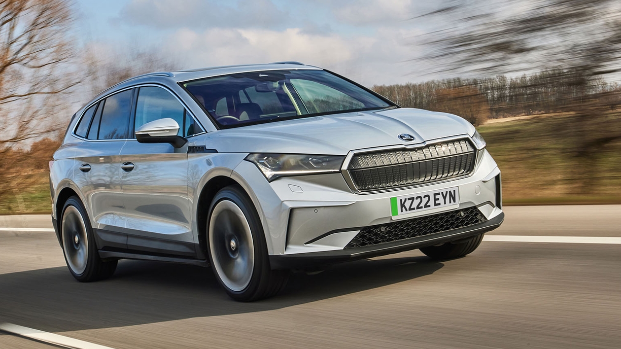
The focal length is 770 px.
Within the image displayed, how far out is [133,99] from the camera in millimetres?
6495

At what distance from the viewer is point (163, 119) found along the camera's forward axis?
5.43 m

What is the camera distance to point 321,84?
248 inches

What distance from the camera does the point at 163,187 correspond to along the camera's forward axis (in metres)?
5.64

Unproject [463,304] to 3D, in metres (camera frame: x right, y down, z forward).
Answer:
(0.90, 0.76, 4.51)

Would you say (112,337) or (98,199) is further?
(98,199)

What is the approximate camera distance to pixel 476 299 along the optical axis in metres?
4.59

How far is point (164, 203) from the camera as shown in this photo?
5656 mm

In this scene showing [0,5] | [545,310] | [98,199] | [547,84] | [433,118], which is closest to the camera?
[545,310]

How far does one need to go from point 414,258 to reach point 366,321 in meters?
1.95

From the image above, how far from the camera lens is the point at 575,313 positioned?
4.11 meters

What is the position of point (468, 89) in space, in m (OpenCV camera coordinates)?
(2.49, -1.35, 12.17)

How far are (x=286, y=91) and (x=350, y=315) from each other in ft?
6.93

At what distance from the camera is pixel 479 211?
5.10m

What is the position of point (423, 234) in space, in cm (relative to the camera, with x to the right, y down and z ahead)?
(71, 37, 484)

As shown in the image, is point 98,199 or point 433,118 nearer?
point 433,118

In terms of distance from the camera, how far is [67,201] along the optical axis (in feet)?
24.0

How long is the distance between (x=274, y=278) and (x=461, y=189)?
1.33 m

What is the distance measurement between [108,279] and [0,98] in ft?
52.1

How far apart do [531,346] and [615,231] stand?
3189 millimetres

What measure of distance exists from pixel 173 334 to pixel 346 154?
146cm

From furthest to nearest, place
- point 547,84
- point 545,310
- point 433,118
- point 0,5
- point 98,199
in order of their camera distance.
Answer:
point 0,5, point 547,84, point 98,199, point 433,118, point 545,310
